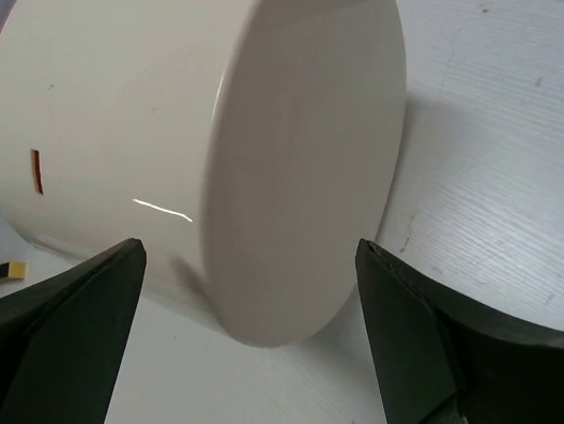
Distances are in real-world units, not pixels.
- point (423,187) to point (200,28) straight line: 25.1cm.
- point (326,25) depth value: 18.8cm.
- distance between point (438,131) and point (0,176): 31.7cm.
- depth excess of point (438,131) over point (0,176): 14.0cm.
